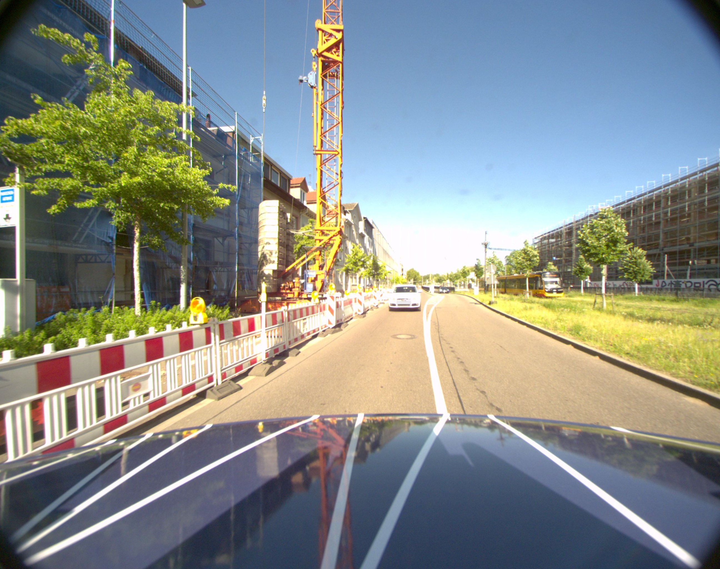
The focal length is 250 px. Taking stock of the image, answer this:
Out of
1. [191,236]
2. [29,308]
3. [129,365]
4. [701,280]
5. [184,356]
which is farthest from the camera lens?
[701,280]

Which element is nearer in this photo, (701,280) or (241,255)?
(241,255)

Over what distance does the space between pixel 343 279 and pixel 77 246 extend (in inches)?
1138

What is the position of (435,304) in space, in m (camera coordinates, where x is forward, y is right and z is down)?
(22.00, 6.47, 1.48)

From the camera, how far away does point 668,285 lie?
131 ft

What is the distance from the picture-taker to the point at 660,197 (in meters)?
47.1

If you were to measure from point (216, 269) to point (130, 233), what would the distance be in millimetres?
4044

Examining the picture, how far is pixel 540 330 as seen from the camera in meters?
8.80

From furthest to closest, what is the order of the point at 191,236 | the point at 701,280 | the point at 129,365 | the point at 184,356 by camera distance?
the point at 701,280, the point at 191,236, the point at 184,356, the point at 129,365

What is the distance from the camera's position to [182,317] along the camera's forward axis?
722 centimetres

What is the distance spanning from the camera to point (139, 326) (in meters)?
5.69

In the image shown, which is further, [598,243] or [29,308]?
[598,243]

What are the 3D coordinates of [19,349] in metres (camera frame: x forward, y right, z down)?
(4.30, -5.82, 1.05)

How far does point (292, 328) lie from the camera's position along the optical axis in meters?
6.13

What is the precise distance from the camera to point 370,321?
12262 mm

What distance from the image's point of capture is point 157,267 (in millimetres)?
10303

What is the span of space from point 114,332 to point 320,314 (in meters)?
4.83

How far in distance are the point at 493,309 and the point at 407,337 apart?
32.1 ft

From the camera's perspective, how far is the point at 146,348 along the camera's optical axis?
5.53 meters

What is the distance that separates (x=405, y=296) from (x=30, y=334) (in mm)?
14108

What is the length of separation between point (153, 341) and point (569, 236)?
321 feet

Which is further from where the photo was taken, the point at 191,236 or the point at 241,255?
the point at 241,255

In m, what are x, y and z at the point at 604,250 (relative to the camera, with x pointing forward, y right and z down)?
(13.30, 12.80, -1.93)
